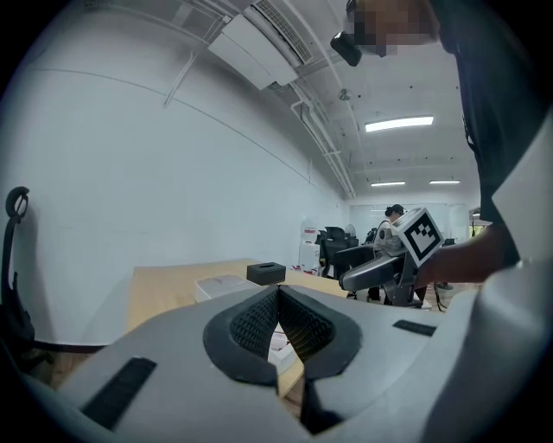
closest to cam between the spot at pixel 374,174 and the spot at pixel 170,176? Going with the spot at pixel 170,176.
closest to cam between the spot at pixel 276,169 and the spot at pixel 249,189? Going with the spot at pixel 249,189.
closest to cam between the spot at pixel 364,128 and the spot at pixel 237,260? Going with the spot at pixel 237,260.
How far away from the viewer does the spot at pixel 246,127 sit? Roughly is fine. 1.3 m, roughly.
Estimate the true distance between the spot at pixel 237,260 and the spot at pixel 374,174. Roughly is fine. My estimate is 5.4 m.
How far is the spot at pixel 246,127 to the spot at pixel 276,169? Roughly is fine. 0.7 m
